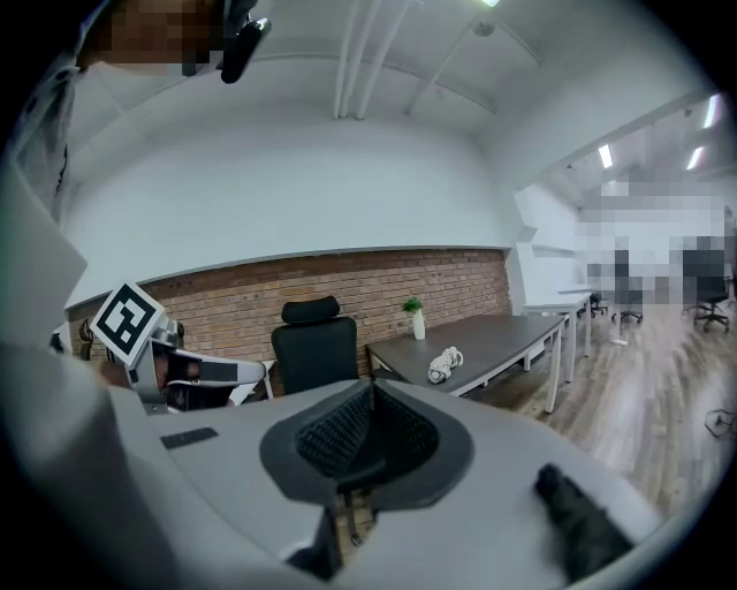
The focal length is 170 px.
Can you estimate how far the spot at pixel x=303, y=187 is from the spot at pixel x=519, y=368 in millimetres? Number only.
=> 2863
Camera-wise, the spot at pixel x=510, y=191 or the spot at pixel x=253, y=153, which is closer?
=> spot at pixel x=253, y=153
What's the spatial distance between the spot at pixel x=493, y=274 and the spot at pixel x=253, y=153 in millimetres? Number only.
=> 2598
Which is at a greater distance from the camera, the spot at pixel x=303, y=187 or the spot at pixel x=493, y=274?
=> spot at pixel x=493, y=274
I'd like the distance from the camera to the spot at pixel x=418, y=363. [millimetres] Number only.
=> 744
